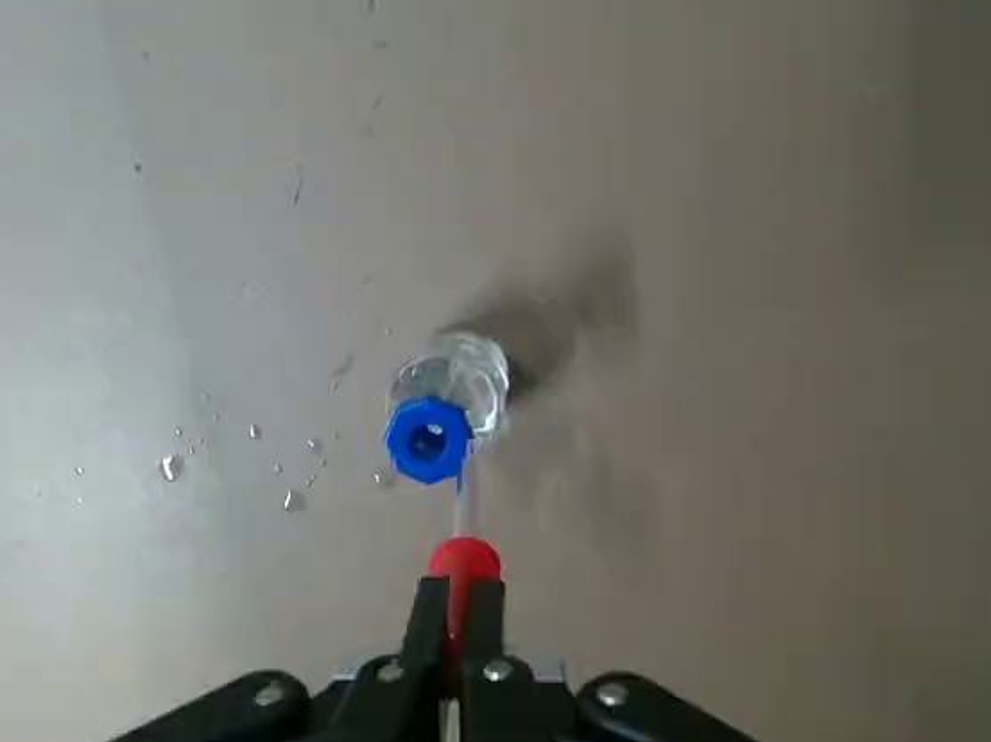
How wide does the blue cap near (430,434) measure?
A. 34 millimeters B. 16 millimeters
A.
